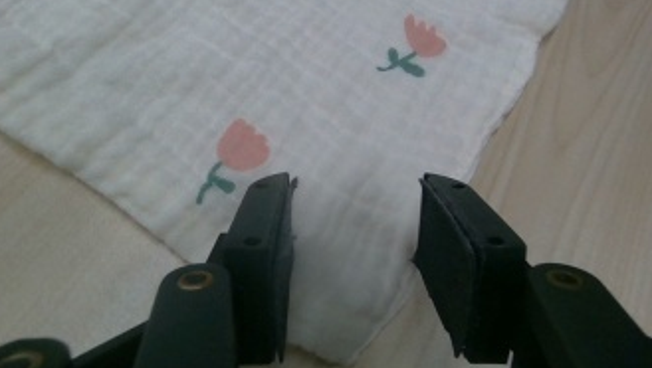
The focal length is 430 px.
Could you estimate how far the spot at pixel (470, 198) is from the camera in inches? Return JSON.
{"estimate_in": 3.4}
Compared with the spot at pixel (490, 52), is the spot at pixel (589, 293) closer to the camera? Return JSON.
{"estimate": true}
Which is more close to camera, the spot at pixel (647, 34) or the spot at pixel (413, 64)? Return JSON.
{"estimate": "spot at pixel (413, 64)"}
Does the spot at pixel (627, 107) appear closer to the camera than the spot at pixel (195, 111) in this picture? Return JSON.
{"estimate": false}
